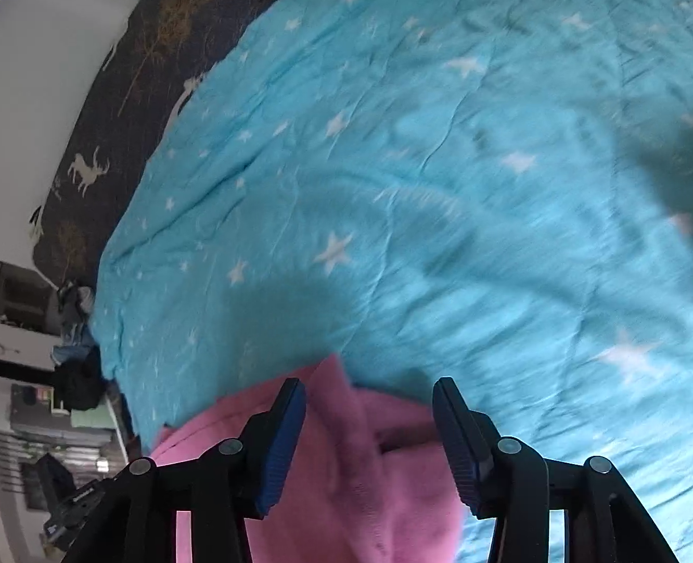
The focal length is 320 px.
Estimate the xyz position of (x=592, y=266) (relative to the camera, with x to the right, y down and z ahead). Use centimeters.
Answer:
(8.9, -0.7, 9.1)

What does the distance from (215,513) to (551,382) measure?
0.11 metres

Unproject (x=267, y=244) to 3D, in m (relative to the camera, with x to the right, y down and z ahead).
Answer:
(-0.057, -0.027, 0.225)

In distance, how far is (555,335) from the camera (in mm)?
97

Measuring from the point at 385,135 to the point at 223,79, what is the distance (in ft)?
1.36

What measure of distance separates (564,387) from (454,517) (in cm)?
6.3

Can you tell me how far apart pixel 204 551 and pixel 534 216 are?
14.9 cm

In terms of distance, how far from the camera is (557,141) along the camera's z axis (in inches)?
4.80

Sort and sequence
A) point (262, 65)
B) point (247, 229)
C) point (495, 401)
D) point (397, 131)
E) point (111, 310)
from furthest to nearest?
point (111, 310) > point (262, 65) > point (247, 229) > point (397, 131) > point (495, 401)

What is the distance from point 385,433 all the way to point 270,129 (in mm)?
396

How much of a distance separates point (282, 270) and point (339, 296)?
0.06 meters

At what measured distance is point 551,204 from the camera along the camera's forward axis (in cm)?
11.1

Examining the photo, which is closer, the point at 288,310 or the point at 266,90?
the point at 288,310

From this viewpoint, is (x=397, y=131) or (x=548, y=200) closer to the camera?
(x=548, y=200)

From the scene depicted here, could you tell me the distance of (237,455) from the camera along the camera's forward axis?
7.2cm

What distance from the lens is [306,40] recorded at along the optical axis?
360mm

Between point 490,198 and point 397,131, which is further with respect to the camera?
point 397,131

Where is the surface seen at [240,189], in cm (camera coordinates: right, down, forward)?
(-13.3, -11.5, 37.2)

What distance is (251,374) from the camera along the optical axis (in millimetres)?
199

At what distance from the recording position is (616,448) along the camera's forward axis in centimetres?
7.0

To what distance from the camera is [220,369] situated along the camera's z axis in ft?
0.75

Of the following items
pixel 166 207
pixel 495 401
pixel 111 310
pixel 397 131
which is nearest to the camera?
pixel 495 401

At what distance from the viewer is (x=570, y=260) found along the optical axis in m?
0.10
